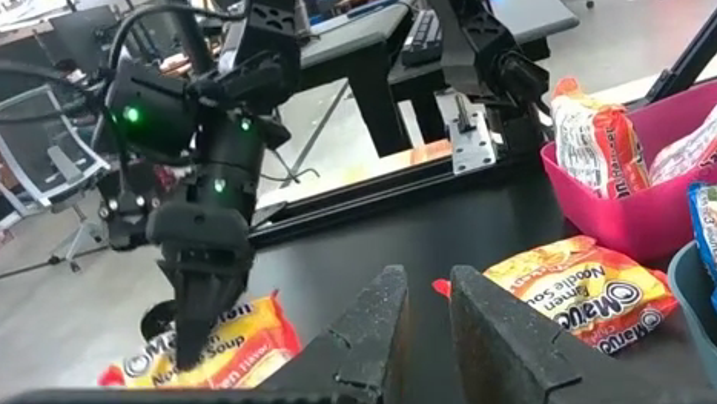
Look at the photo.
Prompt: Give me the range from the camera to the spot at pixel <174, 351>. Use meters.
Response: 0.360 meters

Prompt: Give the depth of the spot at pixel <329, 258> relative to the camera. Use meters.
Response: 0.554 meters

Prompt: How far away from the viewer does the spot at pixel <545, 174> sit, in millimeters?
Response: 535 millimeters

